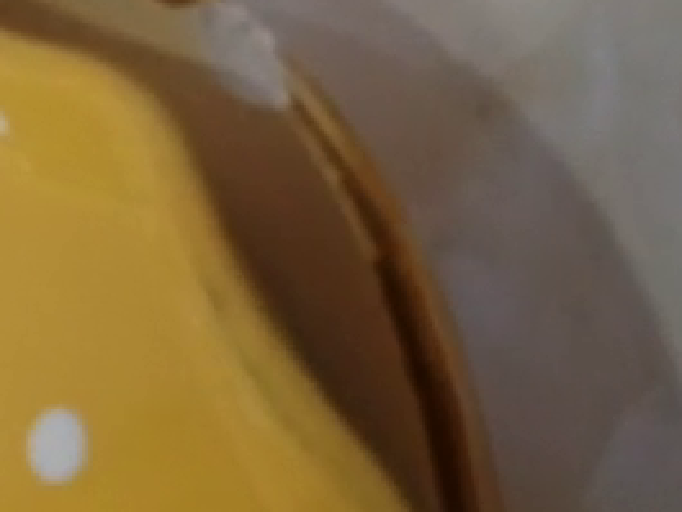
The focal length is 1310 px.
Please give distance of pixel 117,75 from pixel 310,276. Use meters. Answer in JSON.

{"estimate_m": 0.027}

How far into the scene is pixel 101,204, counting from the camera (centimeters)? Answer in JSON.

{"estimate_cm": 12.7}

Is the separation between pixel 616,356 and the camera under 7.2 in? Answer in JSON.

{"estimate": true}

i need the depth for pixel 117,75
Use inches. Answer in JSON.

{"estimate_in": 4.7}

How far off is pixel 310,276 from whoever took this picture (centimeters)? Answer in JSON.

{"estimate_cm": 11.0}

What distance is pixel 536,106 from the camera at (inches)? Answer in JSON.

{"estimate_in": 5.4}

